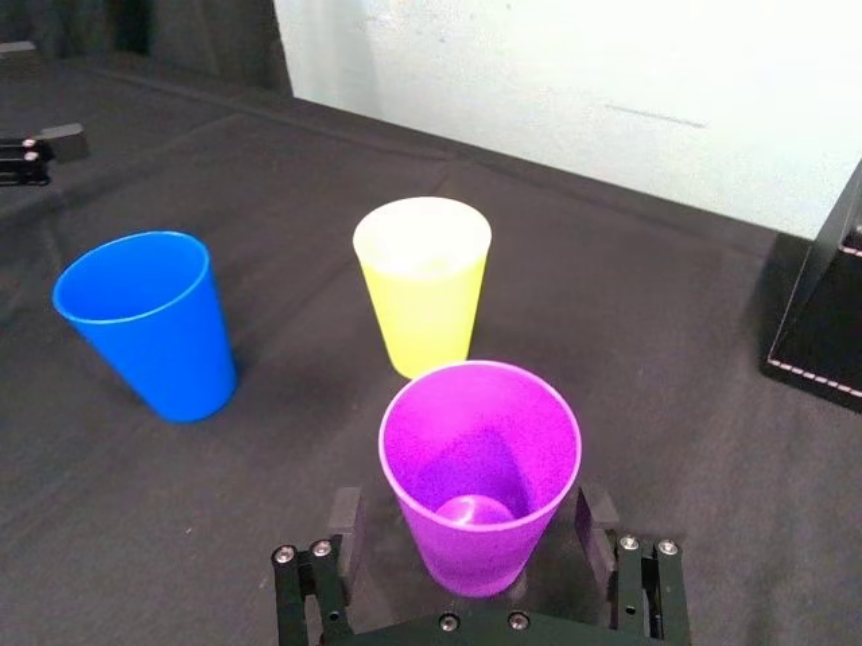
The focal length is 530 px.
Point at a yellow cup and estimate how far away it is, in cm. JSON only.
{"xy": [420, 248], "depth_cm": 27.9}
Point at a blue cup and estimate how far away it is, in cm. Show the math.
Pixel: (139, 295)
Opposite edges: (100, 246), (235, 386)
Span in the image = √((235 - 100)² + (386 - 246)²) = 194 px
True span ≈ 9.2 cm
Depth = focal length · true span / span in the image = 530 · 9.2 / 194 = 25.1 cm
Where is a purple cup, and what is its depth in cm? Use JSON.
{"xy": [480, 440], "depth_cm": 21.5}
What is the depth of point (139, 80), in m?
0.635
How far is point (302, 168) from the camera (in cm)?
46.4
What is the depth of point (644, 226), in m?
0.388
